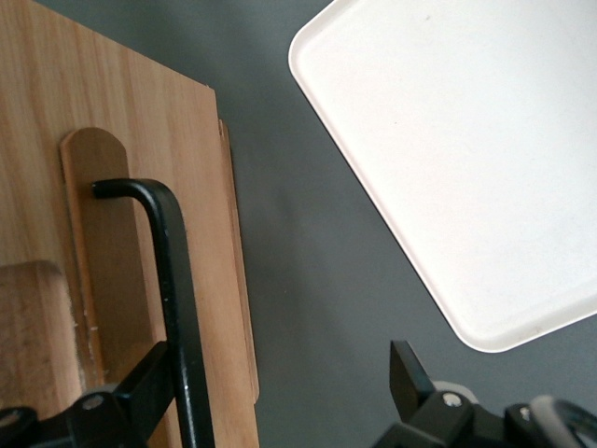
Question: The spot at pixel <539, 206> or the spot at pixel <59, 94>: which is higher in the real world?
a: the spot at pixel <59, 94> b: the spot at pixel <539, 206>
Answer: a: the spot at pixel <59, 94>

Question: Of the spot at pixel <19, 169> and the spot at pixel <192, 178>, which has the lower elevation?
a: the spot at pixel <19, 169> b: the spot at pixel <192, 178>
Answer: b: the spot at pixel <192, 178>

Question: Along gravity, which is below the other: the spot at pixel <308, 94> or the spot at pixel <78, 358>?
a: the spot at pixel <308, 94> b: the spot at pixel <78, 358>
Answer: a: the spot at pixel <308, 94>

